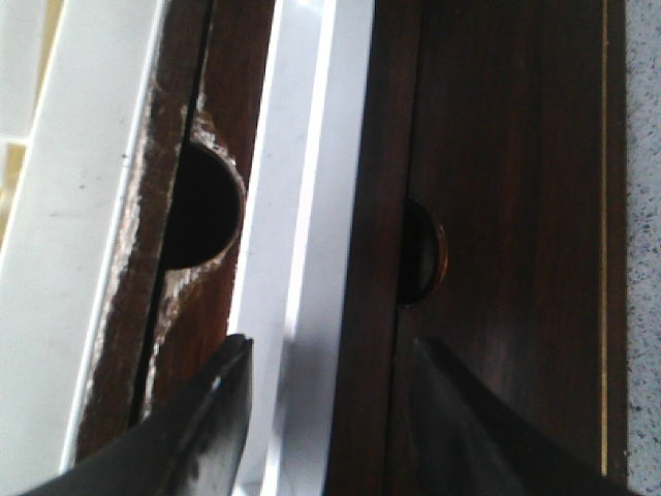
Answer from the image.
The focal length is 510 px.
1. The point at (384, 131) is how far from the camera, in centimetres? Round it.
About 18cm
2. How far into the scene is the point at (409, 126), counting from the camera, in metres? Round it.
About 0.19m
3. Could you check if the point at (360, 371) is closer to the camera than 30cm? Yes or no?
Yes
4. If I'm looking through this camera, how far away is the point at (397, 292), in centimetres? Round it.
About 18cm
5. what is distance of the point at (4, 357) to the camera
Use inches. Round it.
About 5in
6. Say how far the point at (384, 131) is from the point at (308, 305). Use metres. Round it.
About 0.08m
